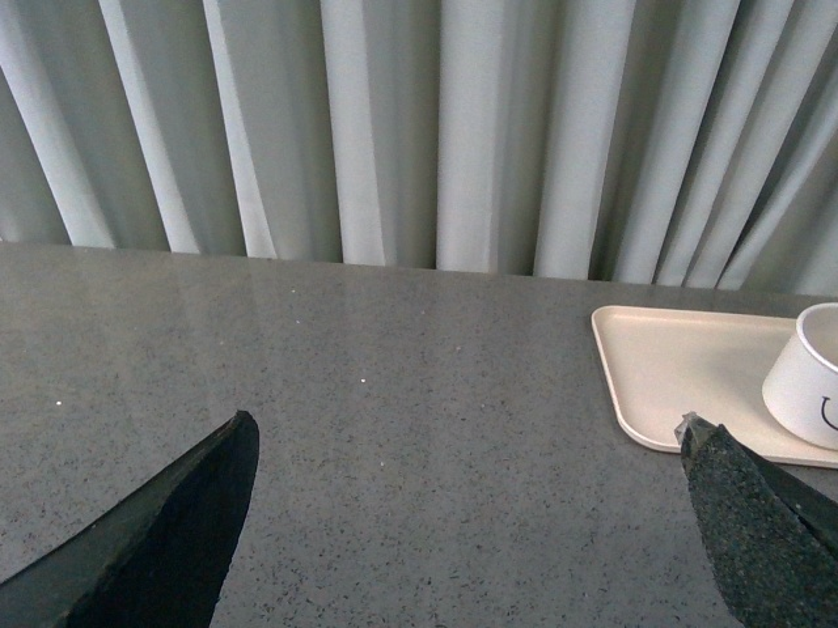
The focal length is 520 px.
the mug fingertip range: 42.0cm
